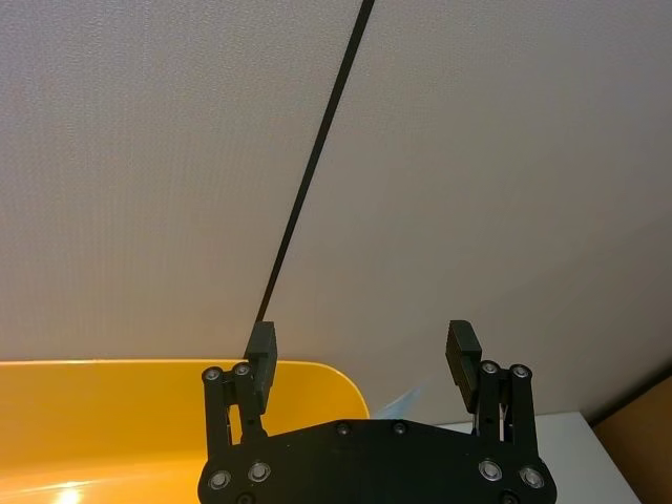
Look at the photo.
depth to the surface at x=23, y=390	0.219 m
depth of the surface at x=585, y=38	0.160 m
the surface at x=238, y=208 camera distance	0.180 m
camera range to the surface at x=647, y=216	0.251 m
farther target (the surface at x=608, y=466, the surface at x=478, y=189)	The surface at x=608, y=466
